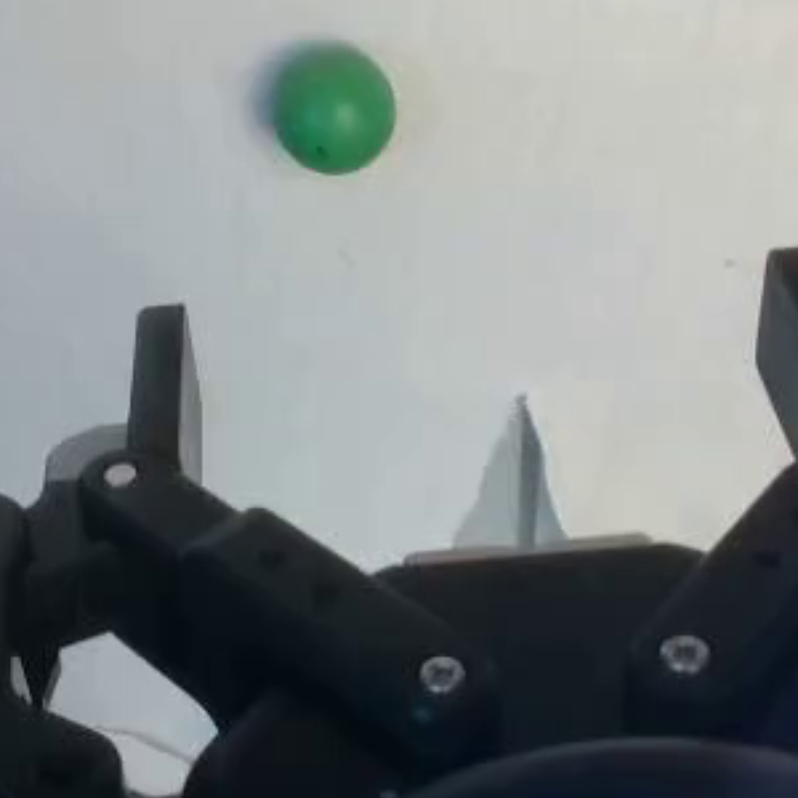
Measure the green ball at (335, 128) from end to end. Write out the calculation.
Physical span ≈ 4.3 cm
Edge pixels: (335, 46), (335, 174)
Span in pixels = 174 - 46 = 128 px
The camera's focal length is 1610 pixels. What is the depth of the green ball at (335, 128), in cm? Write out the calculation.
Distance = focal length · physical span / span in pixels = 1610 · 4.3 / 128 = 54.1 cm
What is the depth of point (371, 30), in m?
0.57
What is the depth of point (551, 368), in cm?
68.5
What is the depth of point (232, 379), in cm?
69.0
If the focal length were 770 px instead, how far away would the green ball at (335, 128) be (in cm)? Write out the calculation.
Distance = focal length · physical span / span in pixels = 770 · 4.3 / 128 = 25.9 cm
